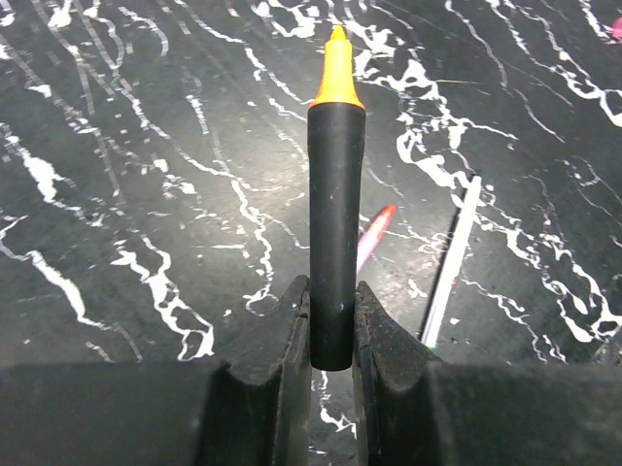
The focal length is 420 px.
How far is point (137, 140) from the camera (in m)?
0.261
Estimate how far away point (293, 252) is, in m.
0.273
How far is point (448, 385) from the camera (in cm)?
3.3
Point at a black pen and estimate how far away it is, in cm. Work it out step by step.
Pixel: (335, 214)
Opposite edges: (310, 198), (360, 198)
Apparent span = 360 - 310 = 50 px
Actual span ≈ 1.4 cm
Depth = focal length * actual span / apparent span = 420 * 1.4 / 50 = 11.8 cm
